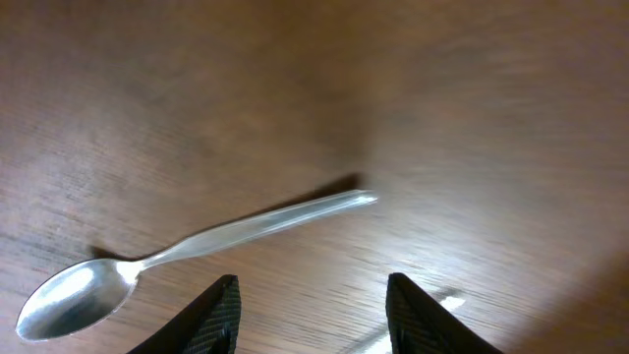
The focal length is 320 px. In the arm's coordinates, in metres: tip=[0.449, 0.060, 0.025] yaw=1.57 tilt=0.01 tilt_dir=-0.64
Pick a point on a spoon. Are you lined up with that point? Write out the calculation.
Spoon: pixel (82, 295)
Spot straight below the gripper: (314, 226)
Offset right in the image ≈ -0.105 m
Offset up in the image ≈ -0.039 m
Image right, in the arm's axes = (cos(yaw), sin(yaw)) = (cos(1.57), sin(1.57)) = (0.001, 1.000)
Image up, in the arm's axes = (-sin(yaw), cos(yaw)) = (-1.000, 0.001)
Move = offset right × image right + offset up × image up = -0.105 × (0.001, 1.000) + (-0.039) × (-1.000, 0.001) = (0.039, -0.105) m
New position = tip + move = (0.449, 0.060) + (0.039, -0.105) = (0.488, -0.045) m
Distance to move = √(0.039² + (-0.105)²) = 0.112 m
Lined up (within 0.02 m)? 0.112 ≥ 0.02, so no
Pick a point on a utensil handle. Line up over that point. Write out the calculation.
Utensil handle: pixel (221, 237)
Spot straight below the gripper: (314, 226)
Offset right in the image ≈ -0.037 m
Offset up in the image ≈ -0.006 m
Image right, in the arm's axes = (cos(yaw), sin(yaw)) = (cos(1.57), sin(1.57)) = (0.001, 1.000)
Image up, in the arm's axes = (-sin(yaw), cos(yaw)) = (-1.000, 0.001)
Move = offset right × image right + offset up × image up = -0.037 × (0.001, 1.000) + (-0.006) × (-1.000, 0.001) = (0.006, -0.037) m
New position = tip + move = (0.449, 0.060) + (0.006, -0.037) = (0.455, 0.023) m
Distance to move = √(0.006² + (-0.037)²) = 0.037 m
Lined up to begin with (within 0.02 m)? 0.037 ≥ 0.02, so no
